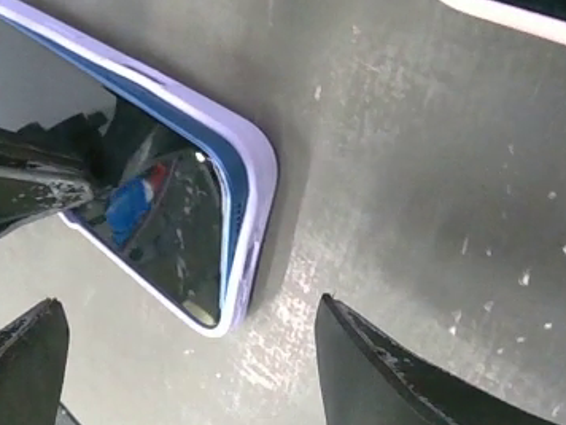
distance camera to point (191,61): 0.182 m.
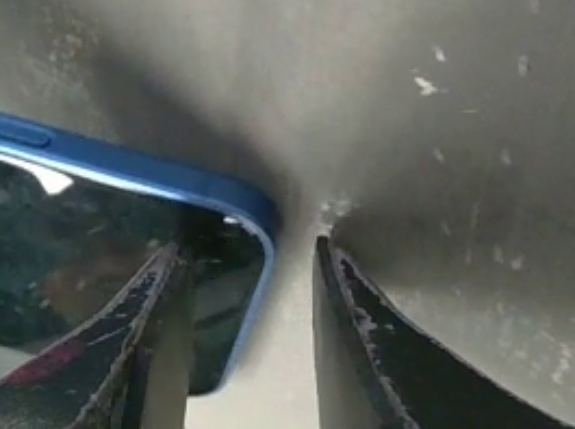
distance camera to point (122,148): 0.148 m.
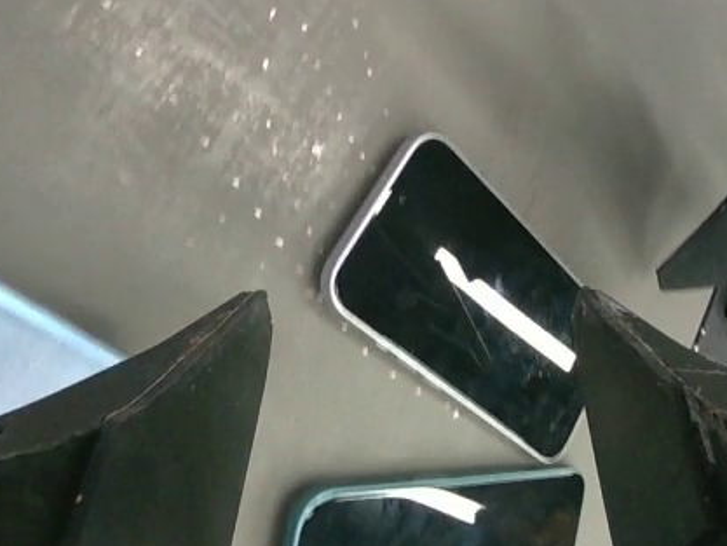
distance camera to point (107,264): 0.193 m.
